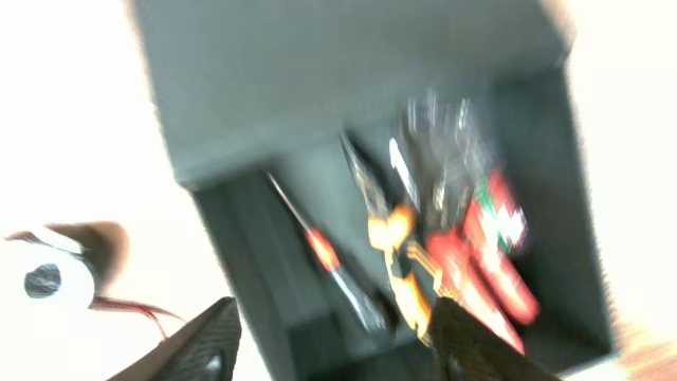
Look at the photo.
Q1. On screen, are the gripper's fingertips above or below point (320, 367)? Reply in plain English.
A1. The gripper's fingertips appear above point (320, 367) in the camera image.

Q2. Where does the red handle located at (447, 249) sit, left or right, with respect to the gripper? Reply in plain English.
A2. Right for the red handle located at (447, 249).

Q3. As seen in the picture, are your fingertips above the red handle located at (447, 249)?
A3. No.

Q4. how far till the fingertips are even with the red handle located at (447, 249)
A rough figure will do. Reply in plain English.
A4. Something like 113 millimetres.

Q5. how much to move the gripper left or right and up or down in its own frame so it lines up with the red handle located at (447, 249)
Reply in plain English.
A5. Move the gripper 71 millimetres to the right and 59 millimetres down.

